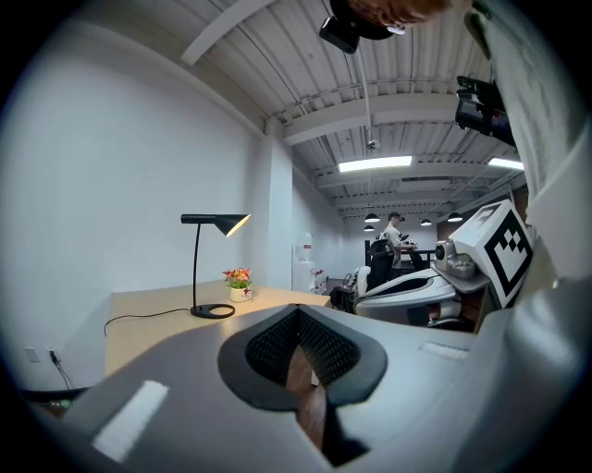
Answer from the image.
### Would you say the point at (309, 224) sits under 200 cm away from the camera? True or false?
False.

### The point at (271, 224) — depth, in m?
Looking through the camera, the point at (271, 224) is about 1.517 m away.

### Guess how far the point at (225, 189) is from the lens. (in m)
The point at (225, 189) appears at a camera distance of 1.247 m.

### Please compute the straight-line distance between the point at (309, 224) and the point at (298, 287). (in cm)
A straight line from the point at (309, 224) to the point at (298, 287) would be 153.3 cm long.

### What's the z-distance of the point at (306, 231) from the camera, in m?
In this image, the depth of the point at (306, 231) is roughly 2.964 m.

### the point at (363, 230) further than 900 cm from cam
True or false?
False.

